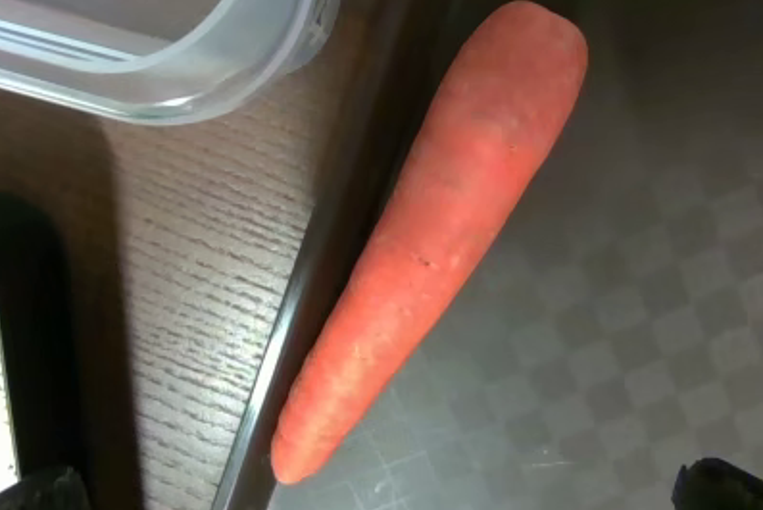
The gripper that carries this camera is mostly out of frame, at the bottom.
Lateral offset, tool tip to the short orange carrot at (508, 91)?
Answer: Right 2.8cm
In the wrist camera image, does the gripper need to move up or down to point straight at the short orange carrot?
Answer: Up
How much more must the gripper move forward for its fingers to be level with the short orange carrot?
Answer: ~6.8cm
